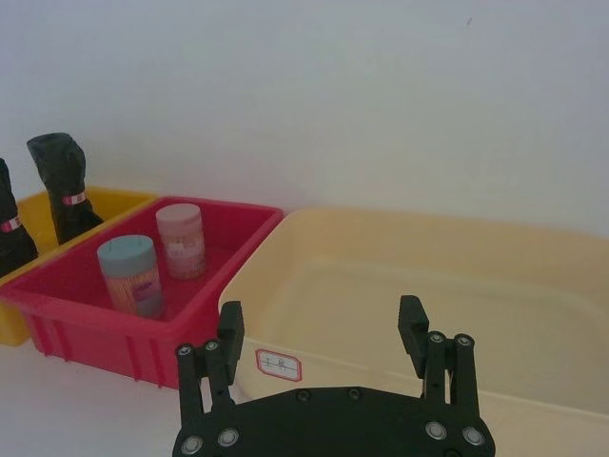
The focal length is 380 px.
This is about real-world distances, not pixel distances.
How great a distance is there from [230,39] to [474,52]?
0.254 metres

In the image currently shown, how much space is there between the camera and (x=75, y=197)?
17.43 inches

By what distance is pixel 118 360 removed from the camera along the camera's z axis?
310 millimetres

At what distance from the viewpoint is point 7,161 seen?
1.885 feet

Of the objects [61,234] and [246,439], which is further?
[61,234]

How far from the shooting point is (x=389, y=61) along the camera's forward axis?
14.89 inches

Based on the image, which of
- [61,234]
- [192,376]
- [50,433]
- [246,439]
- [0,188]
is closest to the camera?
[246,439]

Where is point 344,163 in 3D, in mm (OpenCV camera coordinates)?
(45, -76, 436)

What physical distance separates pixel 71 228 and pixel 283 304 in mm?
277

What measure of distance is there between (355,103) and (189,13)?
209mm

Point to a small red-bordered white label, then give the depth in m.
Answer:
[277, 362], 0.242 m

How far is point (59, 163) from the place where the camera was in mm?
416

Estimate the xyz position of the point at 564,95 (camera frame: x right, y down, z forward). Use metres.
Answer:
(0.245, -0.126, 0.350)

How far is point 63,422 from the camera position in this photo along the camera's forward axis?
0.284 metres

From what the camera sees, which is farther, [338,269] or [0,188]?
[338,269]

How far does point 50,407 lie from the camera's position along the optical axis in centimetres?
29.4

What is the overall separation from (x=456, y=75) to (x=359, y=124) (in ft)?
0.352

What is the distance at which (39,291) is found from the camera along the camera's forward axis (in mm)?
337
